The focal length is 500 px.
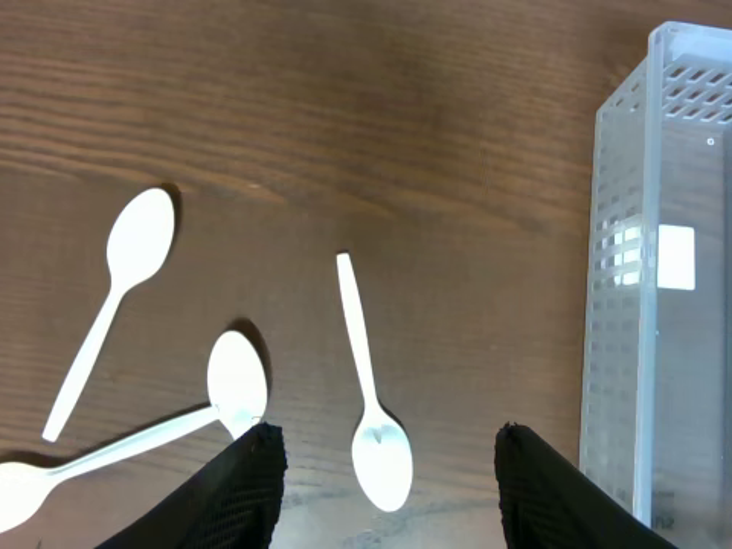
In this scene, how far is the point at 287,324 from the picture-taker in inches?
12.88

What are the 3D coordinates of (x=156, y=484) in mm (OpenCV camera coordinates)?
(-131, 131, 312)

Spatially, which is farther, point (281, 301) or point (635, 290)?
point (281, 301)

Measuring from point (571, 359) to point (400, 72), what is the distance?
0.234 m

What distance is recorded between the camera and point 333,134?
1.127ft

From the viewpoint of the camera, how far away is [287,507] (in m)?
0.314

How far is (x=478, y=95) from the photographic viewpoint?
0.353 meters

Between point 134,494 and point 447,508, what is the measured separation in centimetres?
19.7

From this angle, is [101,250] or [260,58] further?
[260,58]

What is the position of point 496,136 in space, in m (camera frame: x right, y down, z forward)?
(0.093, -0.098, 0.350)

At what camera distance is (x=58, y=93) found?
1.103 feet

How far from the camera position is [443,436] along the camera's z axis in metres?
0.324

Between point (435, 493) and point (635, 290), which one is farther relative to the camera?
point (435, 493)

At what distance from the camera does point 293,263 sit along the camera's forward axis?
33.2 centimetres

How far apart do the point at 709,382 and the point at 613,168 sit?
167 mm

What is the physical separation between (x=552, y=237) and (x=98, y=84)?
0.328 metres

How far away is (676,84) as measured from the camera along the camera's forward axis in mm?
313
